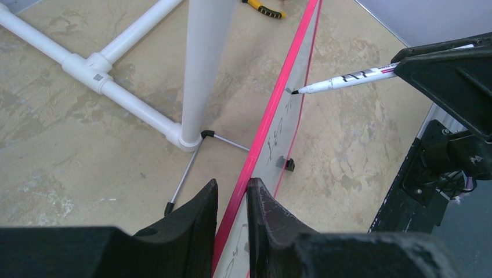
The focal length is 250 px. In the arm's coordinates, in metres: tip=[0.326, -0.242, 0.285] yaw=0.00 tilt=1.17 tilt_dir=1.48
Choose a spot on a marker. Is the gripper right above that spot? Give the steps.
Marker: pixel (376, 73)
Going straight down, the gripper lands at: (236, 181)
Gap right in the picture ≈ 0.104 m
Gap up in the picture ≈ 0.085 m
Picture right, in the arm's axes = (cos(yaw), sin(yaw)) = (cos(0.00), sin(0.00)) = (1.000, 0.000)
Picture up, in the arm's axes = (-sin(yaw), cos(yaw)) = (0.000, 1.000)
Move = gap right × picture right + gap up × picture up = 0.104 × (1.000, 0.000) + 0.085 × (0.000, 1.000) = (0.104, 0.085) m
Goal = tip + move = (0.326, -0.242) + (0.104, 0.085) = (0.430, -0.157) m
Distance to move = √(0.104² + 0.085²) = 0.134 m
Lined up (within 0.02 m)? 0.134 ≥ 0.02, so no
